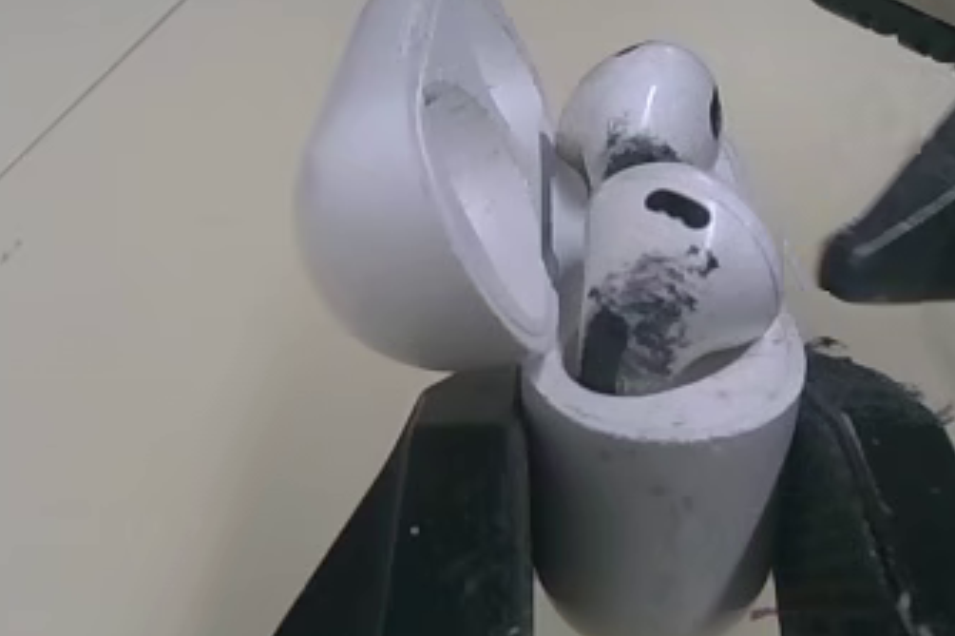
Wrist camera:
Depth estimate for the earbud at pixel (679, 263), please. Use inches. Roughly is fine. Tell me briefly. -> Along the camera's viewing axis, the earbud at pixel (679, 263) is 3in out.
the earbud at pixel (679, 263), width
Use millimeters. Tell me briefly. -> The earbud at pixel (679, 263) is roughly 14mm across.
